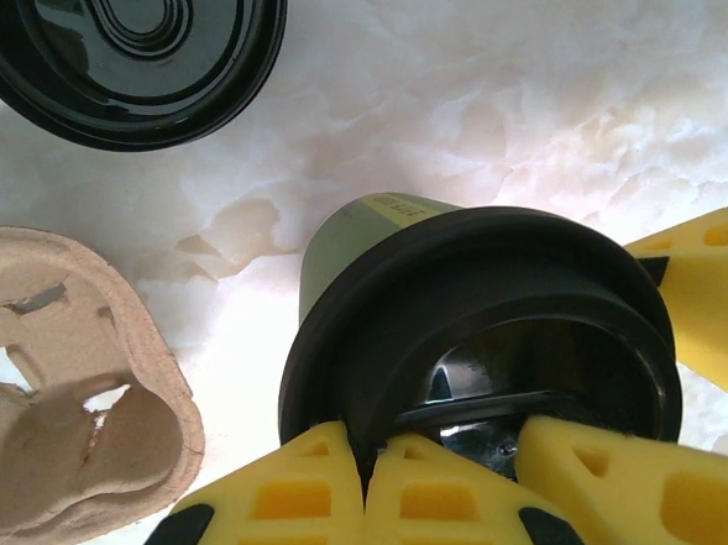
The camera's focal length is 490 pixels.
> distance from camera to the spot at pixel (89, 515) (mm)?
Approximately 160 mm
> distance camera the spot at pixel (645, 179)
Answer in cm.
Approximately 21.7 cm
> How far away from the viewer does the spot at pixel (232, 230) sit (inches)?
Approximately 7.4 in
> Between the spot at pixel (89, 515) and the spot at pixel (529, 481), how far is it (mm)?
Approximately 150 mm
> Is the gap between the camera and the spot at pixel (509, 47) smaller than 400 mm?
Yes
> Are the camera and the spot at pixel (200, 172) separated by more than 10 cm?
Yes
